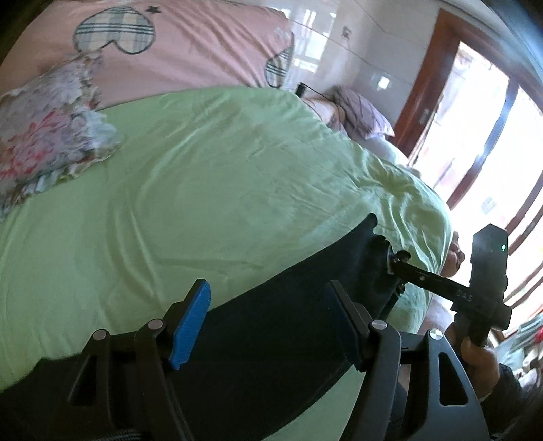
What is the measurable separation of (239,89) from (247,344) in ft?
2.127

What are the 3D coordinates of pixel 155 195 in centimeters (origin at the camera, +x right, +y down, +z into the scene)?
(-15.9, -4.6, 26.5)

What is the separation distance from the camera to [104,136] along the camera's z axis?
0.965 feet

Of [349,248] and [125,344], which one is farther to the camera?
[349,248]

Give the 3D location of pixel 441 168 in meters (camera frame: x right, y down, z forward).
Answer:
(1.641, -0.563, 1.402)

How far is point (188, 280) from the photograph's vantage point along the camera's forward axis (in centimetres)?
20.5

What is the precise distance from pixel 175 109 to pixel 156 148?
0.510 feet

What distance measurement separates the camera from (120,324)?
161 mm

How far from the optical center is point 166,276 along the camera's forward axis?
0.202 meters

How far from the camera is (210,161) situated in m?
0.332

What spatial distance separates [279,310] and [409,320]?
19.1 centimetres

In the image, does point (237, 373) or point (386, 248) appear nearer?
point (237, 373)

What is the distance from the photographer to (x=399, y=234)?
309mm

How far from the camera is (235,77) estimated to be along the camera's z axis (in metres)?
0.523

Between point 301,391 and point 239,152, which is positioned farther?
point 239,152

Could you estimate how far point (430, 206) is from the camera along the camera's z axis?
1.212ft

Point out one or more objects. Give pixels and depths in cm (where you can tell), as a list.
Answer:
- doorway (468, 136)
- green bed sheet (210, 189): 29.2 cm

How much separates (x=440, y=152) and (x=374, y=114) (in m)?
0.870
